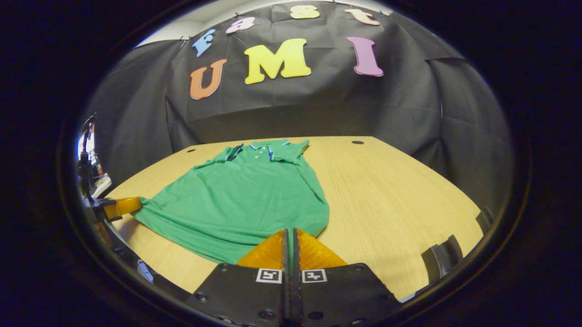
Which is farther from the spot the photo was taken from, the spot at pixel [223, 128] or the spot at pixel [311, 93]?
spot at pixel [223, 128]
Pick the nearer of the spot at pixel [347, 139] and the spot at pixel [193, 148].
spot at pixel [347, 139]
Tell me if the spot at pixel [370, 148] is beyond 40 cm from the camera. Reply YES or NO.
YES.
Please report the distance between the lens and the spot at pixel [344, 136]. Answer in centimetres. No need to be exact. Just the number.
70
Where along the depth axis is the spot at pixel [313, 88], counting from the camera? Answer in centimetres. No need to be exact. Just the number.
59
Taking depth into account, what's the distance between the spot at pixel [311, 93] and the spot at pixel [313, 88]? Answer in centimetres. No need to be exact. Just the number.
3
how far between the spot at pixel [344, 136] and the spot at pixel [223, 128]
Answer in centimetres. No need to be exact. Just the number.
68
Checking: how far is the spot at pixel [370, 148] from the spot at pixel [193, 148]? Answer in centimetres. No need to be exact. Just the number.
95
